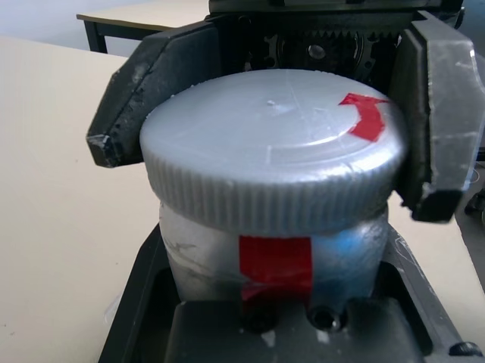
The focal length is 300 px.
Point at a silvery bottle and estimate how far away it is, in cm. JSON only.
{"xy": [273, 254], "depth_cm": 6.3}
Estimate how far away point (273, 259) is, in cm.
6.3
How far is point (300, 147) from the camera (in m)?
0.061
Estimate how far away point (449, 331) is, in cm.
6.5
